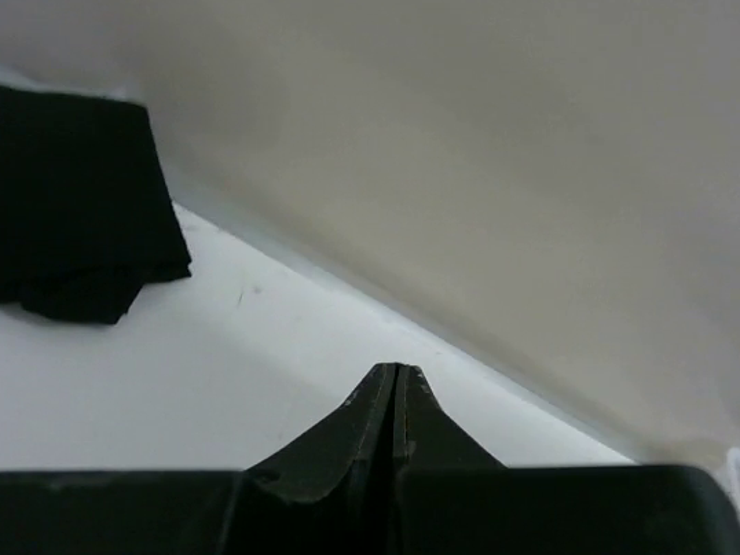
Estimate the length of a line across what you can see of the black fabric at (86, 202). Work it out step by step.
Physical size ~ 18.1 cm
Edges: (86, 96), (86, 322)
Size in the image = 322 - 96 = 226 px
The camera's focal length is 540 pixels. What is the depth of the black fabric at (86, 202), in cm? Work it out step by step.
Distance = focal length * physical size / size in the image = 540 * 18.1 / 226 = 43.2 cm
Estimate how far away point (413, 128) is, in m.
0.437
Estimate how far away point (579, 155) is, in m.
0.426
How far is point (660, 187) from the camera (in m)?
0.433
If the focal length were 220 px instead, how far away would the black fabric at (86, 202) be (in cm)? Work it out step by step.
Distance = focal length * physical size / size in the image = 220 * 18.1 / 226 = 17.6 cm
